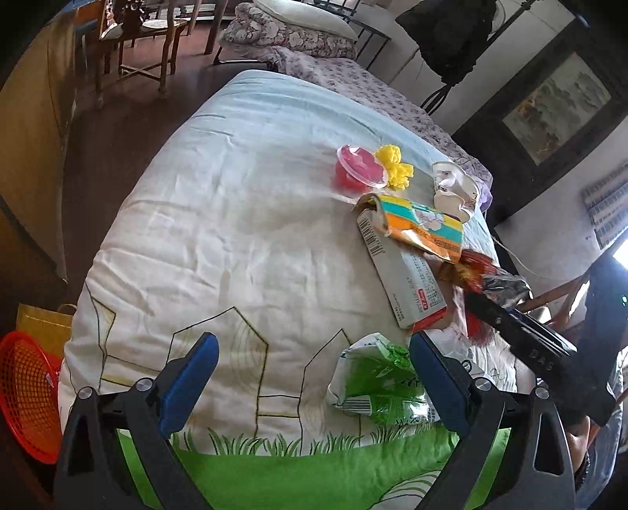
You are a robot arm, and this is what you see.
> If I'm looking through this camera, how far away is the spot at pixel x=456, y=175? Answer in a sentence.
From the look of it, the spot at pixel x=456, y=175 is 29.1 cm from the camera.
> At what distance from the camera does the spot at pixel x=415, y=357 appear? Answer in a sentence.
The spot at pixel x=415, y=357 lies at roughly 10.3 cm from the camera.
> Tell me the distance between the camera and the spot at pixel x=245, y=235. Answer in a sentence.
From the lens, the spot at pixel x=245, y=235 is about 16.3 cm away.
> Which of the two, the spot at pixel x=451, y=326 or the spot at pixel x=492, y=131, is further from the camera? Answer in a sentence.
For the spot at pixel x=451, y=326 versus the spot at pixel x=492, y=131, the deeper object is the spot at pixel x=492, y=131.
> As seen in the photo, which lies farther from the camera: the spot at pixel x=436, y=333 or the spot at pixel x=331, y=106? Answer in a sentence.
Of the spot at pixel x=436, y=333 and the spot at pixel x=331, y=106, the one farther from the camera is the spot at pixel x=331, y=106.
